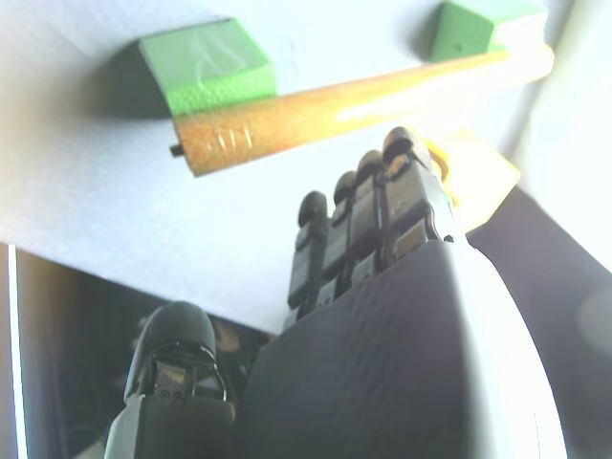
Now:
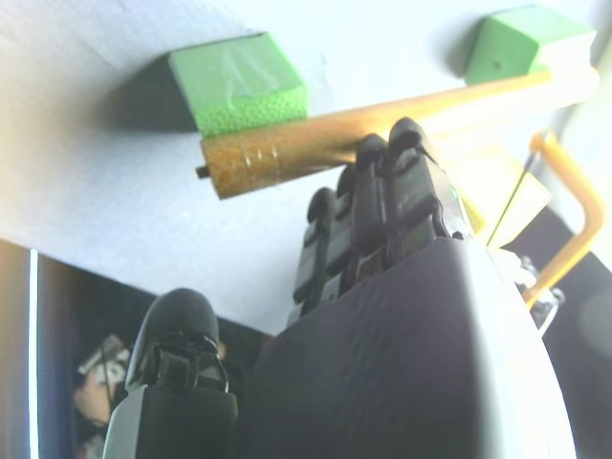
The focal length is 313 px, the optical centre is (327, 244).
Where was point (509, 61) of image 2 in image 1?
[469, 43]
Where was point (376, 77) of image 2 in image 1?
[344, 62]
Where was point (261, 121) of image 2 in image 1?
[231, 100]
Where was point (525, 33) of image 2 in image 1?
[481, 15]
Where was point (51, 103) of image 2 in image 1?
[24, 92]
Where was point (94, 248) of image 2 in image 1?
[74, 240]
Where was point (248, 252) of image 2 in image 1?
[230, 242]
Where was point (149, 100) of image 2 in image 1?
[122, 88]
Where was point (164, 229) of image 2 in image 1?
[144, 219]
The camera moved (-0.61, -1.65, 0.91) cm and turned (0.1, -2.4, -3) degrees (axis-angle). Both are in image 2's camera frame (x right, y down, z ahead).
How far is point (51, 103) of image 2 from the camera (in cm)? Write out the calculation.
Match in image 1: (24, 92)
Lens distortion: too large to triangulate
Depth by eye ≈ 17.6 cm
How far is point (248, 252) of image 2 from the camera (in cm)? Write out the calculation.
Match in image 1: (230, 242)
Lens distortion: small
Corrected for the turn = (230, 242) rotated by (-0.1, 2.4, 3) degrees = (244, 238)
Parallax in y = 238 − 252 = -14 px
Pixels from centre = 238 − 244 = -6 px
Depth = (focal length × move down − pixels from centre × move ahead) ÷ parallax = (313 × (-1.65) − (-6) × 0.91) ÷ (-14) = (-516.45 − (-5.46)) ÷ (-14) = -510.99 ÷ (-14) = 36.5 cm
